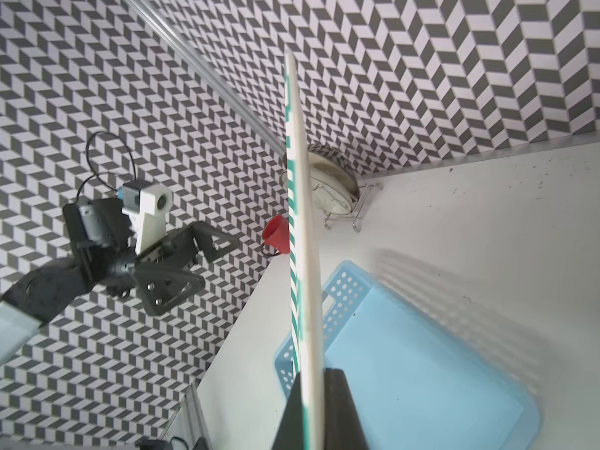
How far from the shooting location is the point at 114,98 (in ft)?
1.99

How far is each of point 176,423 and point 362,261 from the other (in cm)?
66.4

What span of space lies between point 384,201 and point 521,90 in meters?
0.26

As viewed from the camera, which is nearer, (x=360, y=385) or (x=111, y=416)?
(x=360, y=385)

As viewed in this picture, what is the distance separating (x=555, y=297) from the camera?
0.27 metres

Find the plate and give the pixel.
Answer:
(301,233)

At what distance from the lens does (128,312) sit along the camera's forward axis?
65.1 centimetres

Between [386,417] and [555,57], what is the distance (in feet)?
1.49

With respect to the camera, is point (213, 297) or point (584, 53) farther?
point (213, 297)

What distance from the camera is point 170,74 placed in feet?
2.18

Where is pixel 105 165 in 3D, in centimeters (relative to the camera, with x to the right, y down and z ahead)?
(-47.7, -13.6, 61.2)

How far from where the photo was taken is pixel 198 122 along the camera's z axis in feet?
2.33

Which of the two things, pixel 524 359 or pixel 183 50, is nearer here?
pixel 524 359

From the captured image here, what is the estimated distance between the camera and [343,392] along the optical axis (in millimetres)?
72

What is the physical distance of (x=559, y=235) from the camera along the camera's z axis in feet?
1.00

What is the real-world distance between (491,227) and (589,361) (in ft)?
0.57

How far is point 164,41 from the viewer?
647 mm

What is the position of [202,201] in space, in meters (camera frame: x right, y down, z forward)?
(-0.286, -0.063, 0.739)
